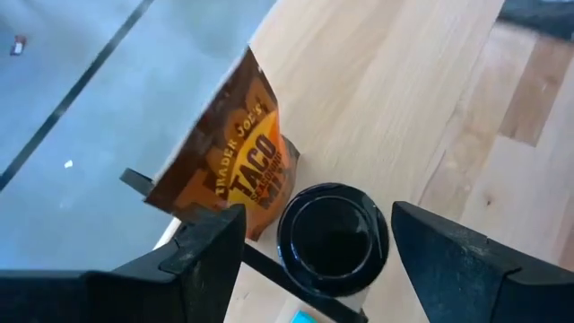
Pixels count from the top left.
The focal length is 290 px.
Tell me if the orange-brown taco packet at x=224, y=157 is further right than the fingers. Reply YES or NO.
NO
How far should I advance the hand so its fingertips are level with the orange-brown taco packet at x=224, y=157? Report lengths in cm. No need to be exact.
Still 3 cm.
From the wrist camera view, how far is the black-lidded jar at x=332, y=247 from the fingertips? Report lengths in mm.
14 mm.
